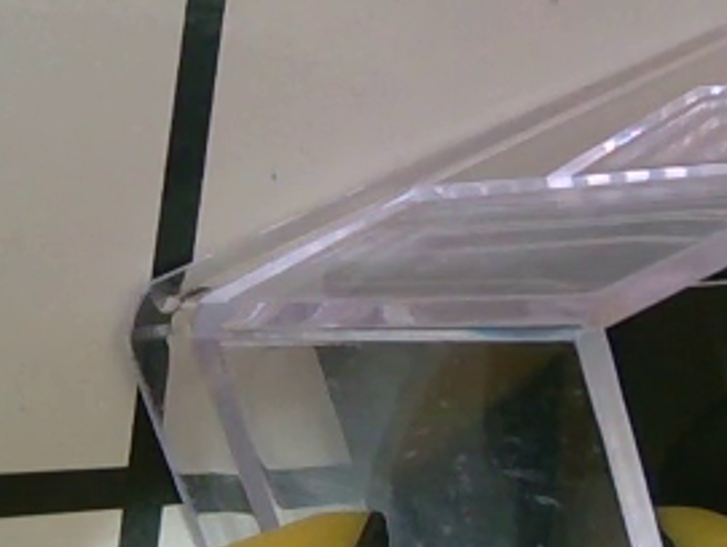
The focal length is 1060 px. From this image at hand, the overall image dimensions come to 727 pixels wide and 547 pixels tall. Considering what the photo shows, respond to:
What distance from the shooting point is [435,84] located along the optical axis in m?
0.120

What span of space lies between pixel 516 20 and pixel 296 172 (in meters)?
0.035

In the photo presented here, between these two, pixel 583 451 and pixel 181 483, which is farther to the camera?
pixel 181 483

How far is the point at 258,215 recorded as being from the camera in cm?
11.0

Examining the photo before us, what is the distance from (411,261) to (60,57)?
0.121ft

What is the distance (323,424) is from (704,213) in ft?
0.130

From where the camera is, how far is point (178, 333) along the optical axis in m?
0.104

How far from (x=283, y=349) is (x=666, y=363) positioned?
34 mm

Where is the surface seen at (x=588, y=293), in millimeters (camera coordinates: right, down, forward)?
(16, 1, 75)

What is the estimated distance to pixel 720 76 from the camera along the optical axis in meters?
0.144

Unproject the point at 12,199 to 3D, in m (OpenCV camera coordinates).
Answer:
(-0.031, -0.007, 0.098)

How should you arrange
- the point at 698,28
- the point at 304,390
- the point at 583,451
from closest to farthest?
the point at 583,451
the point at 304,390
the point at 698,28

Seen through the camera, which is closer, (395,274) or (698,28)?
(395,274)

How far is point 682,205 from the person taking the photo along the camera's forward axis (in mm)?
87

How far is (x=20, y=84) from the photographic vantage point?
0.317 ft

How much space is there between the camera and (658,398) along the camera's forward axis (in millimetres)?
90

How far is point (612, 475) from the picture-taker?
77 millimetres

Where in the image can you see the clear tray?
(712, 140)
